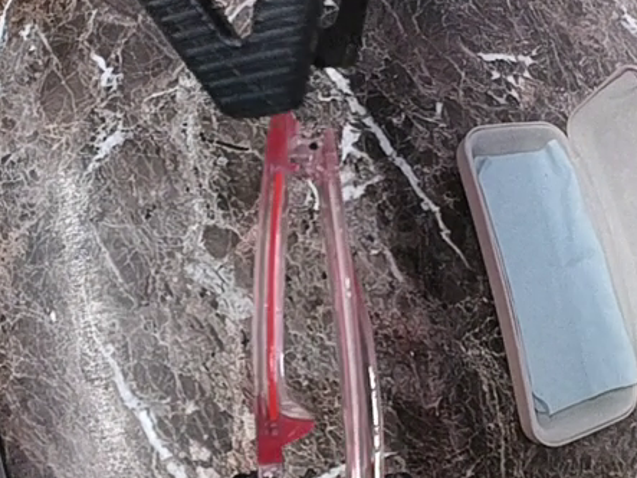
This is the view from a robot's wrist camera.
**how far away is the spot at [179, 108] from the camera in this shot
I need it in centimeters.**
24.3 cm.

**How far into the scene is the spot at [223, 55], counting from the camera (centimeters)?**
8.1 cm.

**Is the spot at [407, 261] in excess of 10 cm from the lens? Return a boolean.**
True

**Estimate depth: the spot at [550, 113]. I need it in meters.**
0.268 m.

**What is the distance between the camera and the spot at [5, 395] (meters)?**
0.194 m.

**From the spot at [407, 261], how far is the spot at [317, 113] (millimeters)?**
89 mm.

